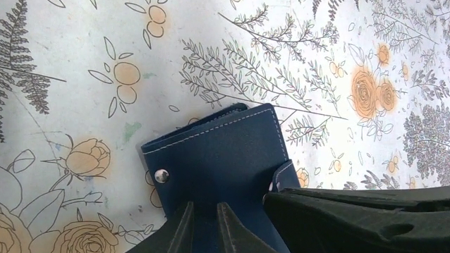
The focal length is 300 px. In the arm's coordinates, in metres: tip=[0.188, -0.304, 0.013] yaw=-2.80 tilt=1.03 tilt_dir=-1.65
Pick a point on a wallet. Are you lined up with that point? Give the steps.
Wallet: at (217, 162)
Going straight down, the gripper lands at: (205, 209)
Offset right in the picture ~ 0.006 m
Offset up in the picture ~ 0.023 m
Picture right, in the arm's axes = (cos(yaw), sin(yaw)) = (cos(-2.80), sin(-2.80)) = (-0.942, -0.335)
Picture up, in the arm's axes = (-sin(yaw), cos(yaw)) = (0.335, -0.942)
Move = offset right * picture right + offset up * picture up = 0.006 * (-0.942, -0.335) + 0.023 * (0.335, -0.942) = (0.002, -0.024) m
Goal = tip + move = (0.188, -0.304) + (0.002, -0.024) = (0.190, -0.328) m
Distance to move = sqrt(0.002**2 + (-0.024)**2) = 0.024 m
Lined up (within 0.02 m)? 0.024 >= 0.02, so no
